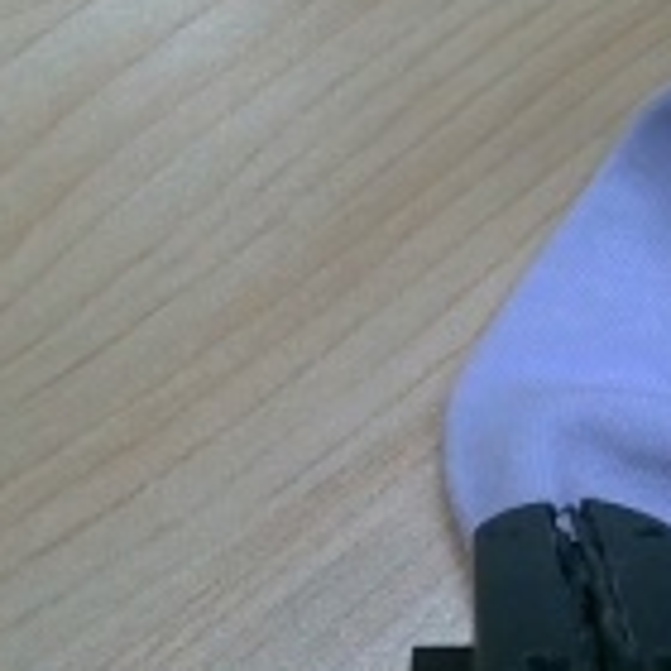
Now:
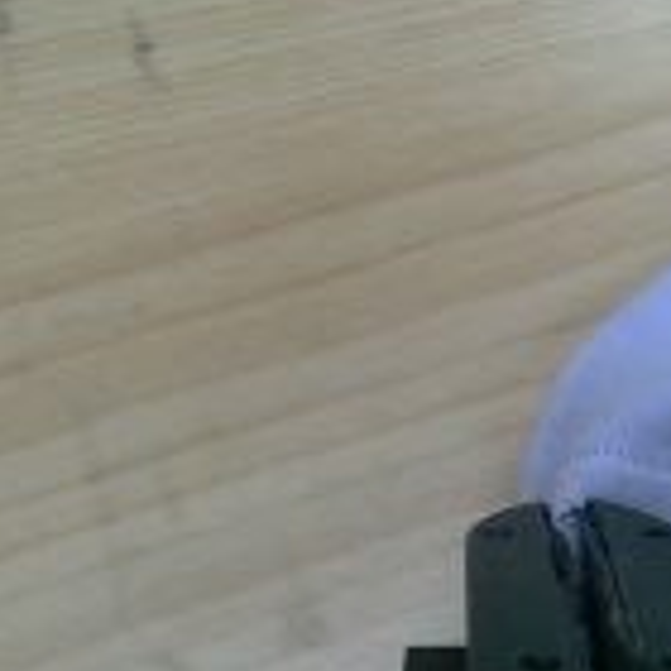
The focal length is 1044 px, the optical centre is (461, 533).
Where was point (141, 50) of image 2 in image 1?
out of view
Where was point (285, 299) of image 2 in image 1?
out of view
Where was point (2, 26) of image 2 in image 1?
out of view
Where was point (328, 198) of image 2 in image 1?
out of view
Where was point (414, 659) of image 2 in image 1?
on the gripper
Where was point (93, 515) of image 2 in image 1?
out of view
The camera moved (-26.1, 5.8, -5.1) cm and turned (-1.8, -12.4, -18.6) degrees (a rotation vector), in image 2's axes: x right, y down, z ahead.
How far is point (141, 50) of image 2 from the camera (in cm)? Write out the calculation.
Same point in image 1: out of view, so can't triangulate
Estimated depth: about 16.7 cm
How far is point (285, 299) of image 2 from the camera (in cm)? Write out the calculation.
Same point in image 1: out of view, so can't triangulate
Estimated depth: about 15.0 cm
